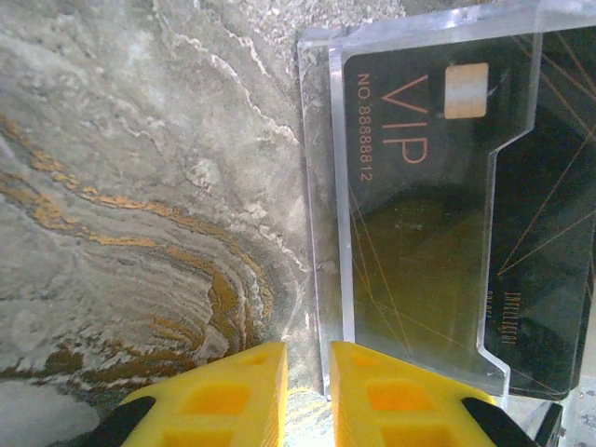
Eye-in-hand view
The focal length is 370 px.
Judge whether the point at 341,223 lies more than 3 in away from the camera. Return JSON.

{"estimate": true}

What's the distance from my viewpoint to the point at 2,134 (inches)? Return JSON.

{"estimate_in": 2.0}

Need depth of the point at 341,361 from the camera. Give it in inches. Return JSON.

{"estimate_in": 3.0}

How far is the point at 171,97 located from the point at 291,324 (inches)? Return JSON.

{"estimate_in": 2.5}

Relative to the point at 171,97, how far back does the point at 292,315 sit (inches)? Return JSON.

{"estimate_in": 1.2}

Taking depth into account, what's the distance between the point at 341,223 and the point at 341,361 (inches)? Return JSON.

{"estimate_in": 1.4}

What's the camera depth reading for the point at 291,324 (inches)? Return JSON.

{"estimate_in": 3.9}

